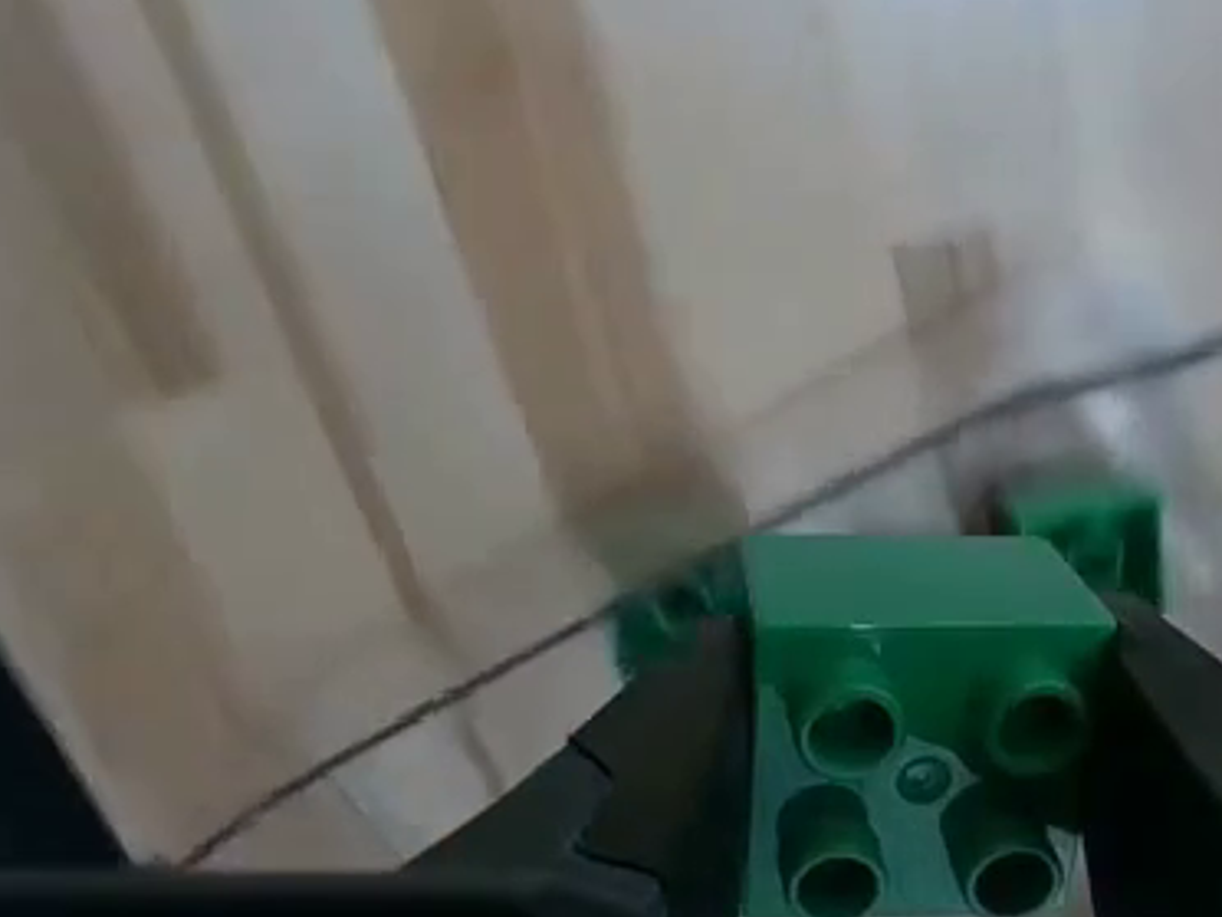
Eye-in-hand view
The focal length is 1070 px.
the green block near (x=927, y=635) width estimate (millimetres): 27
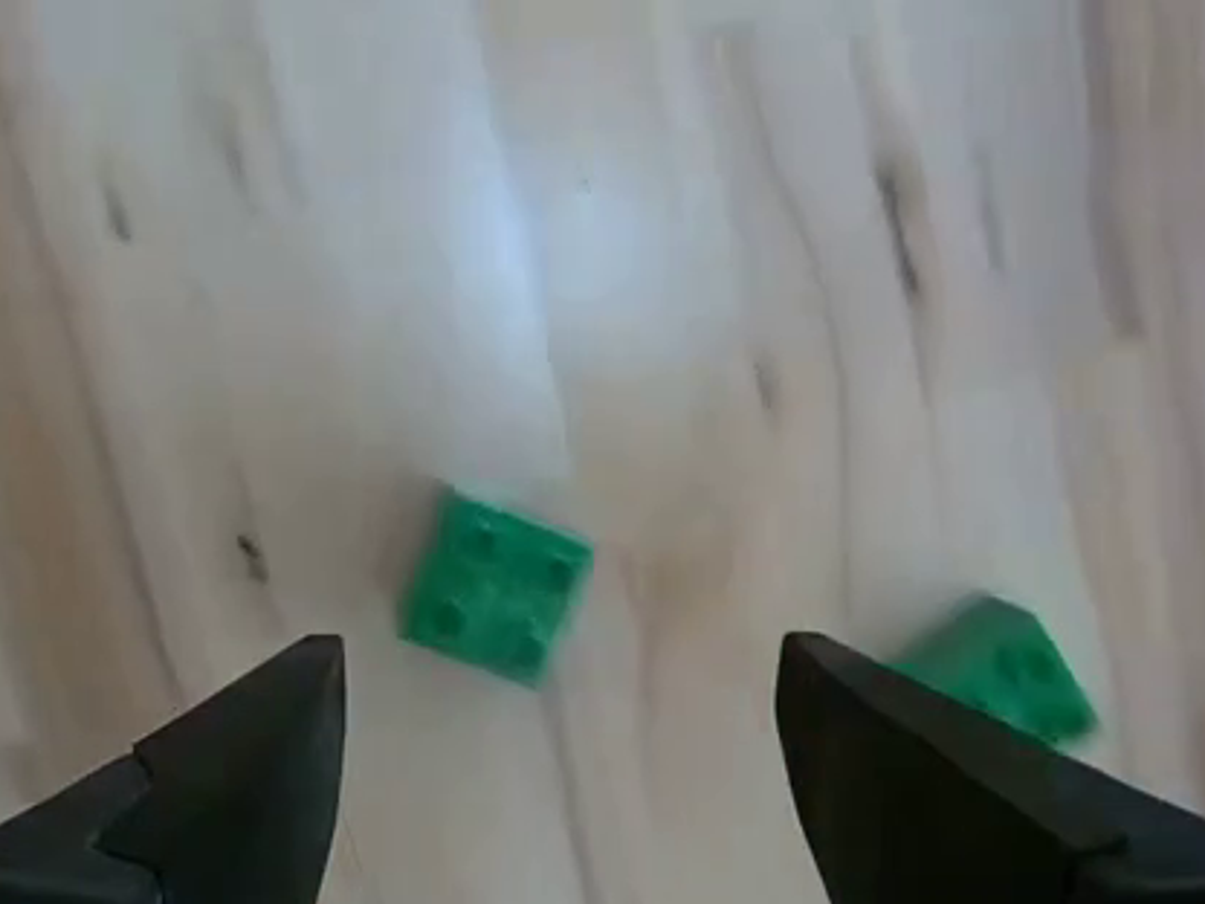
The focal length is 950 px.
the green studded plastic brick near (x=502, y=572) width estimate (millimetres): 31
